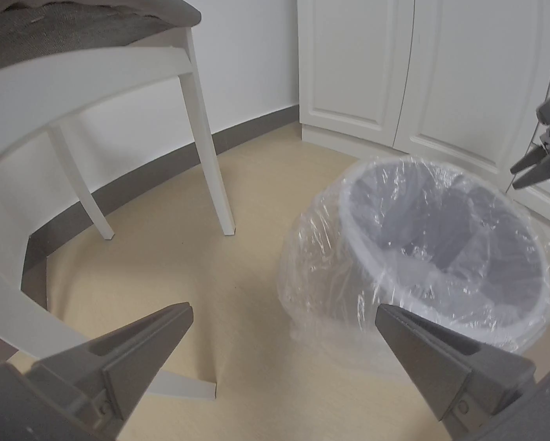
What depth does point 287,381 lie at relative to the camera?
256mm

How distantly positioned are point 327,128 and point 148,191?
70.5 centimetres

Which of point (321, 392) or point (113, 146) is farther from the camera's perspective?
point (113, 146)

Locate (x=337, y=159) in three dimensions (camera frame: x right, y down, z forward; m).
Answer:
(0.236, -0.227, 0.721)

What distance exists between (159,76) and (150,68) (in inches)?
0.97

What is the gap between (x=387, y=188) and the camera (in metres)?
0.23

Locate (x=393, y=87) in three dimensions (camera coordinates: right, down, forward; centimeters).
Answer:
(35.5, -39.5, 47.5)

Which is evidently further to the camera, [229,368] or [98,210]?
[98,210]

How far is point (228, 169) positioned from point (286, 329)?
1.869ft

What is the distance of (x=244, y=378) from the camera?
26.3 centimetres

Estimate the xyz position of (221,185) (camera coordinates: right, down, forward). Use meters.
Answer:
(-0.108, -0.070, 0.399)

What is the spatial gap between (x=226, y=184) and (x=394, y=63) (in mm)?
643

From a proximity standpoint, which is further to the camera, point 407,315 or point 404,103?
point 404,103

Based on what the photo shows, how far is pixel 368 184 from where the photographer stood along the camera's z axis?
208 mm

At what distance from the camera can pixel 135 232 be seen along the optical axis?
50.3cm

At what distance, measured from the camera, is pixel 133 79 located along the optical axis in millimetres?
120

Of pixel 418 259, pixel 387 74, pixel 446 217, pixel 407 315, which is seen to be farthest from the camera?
pixel 387 74

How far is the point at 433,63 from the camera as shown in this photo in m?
0.35

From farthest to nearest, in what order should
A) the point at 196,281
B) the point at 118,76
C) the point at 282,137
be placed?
the point at 282,137, the point at 196,281, the point at 118,76

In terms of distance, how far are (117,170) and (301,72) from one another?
0.74 metres

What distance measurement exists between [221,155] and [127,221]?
43.9 centimetres

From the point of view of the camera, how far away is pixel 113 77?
0.318ft

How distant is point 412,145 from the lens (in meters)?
0.54
